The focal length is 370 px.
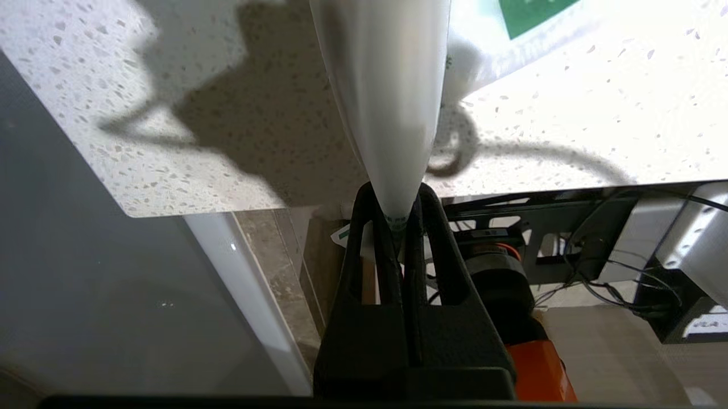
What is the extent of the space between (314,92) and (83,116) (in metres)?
0.117

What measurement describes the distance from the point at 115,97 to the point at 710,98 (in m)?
0.284

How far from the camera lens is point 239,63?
16.6 centimetres

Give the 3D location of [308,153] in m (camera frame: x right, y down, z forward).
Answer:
(-0.029, -0.030, 0.199)

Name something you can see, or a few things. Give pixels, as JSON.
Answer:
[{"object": "packet", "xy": [387, 114]}, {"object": "flat sachet", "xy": [529, 15]}]

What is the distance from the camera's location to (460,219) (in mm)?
416

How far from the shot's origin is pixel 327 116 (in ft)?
0.601

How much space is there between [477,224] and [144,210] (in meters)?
0.325

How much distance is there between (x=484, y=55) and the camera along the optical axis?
162 millimetres

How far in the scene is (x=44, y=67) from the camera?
0.552ft

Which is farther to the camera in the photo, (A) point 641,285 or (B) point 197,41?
(A) point 641,285

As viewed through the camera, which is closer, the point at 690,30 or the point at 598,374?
the point at 690,30

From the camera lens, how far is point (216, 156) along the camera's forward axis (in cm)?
20.1

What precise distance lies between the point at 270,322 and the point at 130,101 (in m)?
0.652

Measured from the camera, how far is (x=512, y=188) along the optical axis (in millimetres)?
216

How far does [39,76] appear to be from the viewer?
0.562 ft

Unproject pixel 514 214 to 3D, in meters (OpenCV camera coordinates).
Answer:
(0.166, 0.005, 0.408)

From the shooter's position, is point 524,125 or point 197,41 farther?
point 524,125
